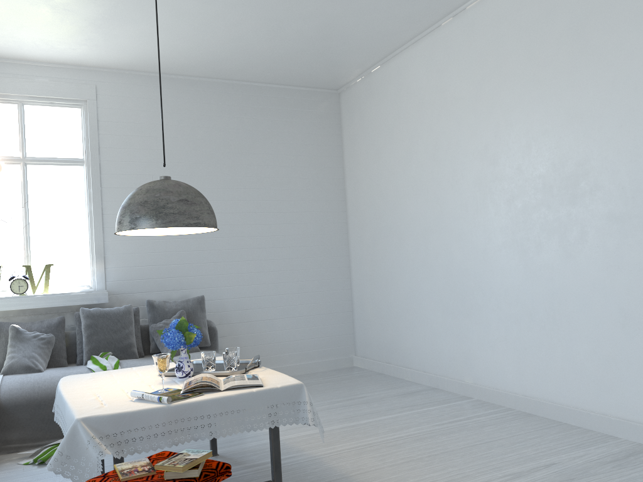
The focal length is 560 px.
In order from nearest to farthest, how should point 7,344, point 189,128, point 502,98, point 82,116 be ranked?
point 502,98 < point 7,344 < point 82,116 < point 189,128

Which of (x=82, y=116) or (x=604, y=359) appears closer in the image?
(x=604, y=359)

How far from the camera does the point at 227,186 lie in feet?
22.1

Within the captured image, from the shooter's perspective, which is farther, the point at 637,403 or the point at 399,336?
the point at 399,336

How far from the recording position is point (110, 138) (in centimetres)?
620

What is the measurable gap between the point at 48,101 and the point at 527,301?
523 cm

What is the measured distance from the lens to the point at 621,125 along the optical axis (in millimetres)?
3835

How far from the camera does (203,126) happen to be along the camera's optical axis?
6660mm

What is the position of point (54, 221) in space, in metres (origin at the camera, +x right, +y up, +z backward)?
(-2.86, 0.32, -5.97)

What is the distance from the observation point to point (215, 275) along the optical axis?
6.63 metres

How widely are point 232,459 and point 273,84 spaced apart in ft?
15.6

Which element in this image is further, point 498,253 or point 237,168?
point 237,168

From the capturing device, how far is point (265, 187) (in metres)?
6.96

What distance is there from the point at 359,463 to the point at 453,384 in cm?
211

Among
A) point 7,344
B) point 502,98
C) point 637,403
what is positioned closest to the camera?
point 637,403

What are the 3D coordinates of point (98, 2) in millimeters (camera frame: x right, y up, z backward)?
(-1892, 2106, -4720)

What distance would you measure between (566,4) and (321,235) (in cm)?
394

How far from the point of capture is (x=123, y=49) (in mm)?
5704

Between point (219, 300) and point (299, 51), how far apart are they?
2981 mm

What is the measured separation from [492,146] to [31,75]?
4768 mm

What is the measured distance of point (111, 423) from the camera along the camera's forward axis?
99.3 inches

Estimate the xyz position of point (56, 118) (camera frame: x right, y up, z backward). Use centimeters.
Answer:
(-287, 144, -603)

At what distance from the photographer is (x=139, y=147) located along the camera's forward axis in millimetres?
6325
